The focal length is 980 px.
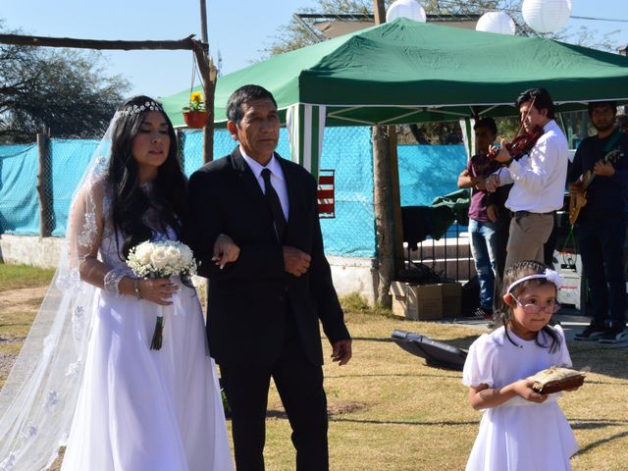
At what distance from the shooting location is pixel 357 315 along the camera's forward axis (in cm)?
1098

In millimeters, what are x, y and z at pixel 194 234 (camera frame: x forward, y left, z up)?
(4125, 500, 6)

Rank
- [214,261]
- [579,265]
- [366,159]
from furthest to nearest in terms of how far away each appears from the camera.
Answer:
[366,159] → [579,265] → [214,261]

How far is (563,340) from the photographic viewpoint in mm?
3998

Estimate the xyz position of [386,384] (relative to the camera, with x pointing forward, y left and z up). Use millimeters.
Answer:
(7457, -547, -1127)

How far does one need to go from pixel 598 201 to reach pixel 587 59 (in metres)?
1.64

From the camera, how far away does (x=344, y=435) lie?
5977 millimetres

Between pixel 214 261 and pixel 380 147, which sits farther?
pixel 380 147

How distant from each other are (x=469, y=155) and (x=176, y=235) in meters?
8.81

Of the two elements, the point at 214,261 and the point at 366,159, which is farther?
the point at 366,159

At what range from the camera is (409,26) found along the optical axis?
1028 cm

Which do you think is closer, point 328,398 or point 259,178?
point 259,178

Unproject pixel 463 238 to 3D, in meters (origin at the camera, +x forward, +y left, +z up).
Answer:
(14.23, -2.16, -0.05)

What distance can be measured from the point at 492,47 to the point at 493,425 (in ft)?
21.7

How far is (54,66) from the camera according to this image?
3556 centimetres

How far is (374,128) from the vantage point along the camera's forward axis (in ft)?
38.3

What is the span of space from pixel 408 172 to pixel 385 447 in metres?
13.3

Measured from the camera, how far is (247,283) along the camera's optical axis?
13.1ft

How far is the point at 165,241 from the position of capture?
401 cm

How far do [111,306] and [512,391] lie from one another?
166 cm

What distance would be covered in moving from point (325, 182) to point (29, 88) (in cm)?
2571

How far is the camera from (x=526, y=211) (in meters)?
7.98

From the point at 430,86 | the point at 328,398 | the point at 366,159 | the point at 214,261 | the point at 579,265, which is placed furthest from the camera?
the point at 366,159
